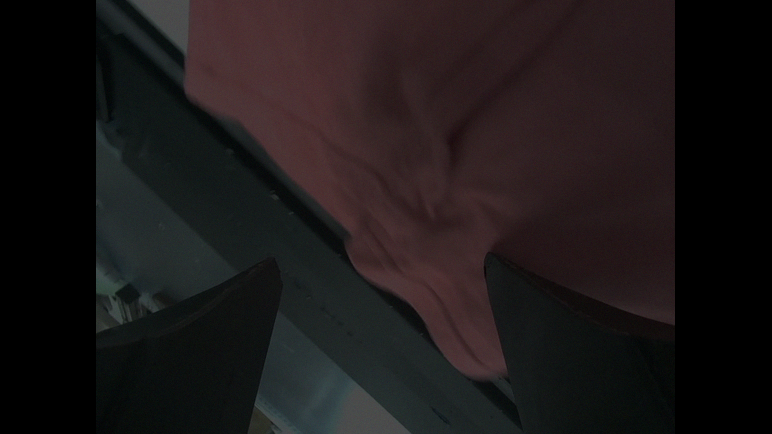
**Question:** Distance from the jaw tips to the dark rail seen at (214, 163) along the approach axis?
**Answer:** about 94 millimetres

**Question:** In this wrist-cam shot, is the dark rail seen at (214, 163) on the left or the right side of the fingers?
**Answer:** left

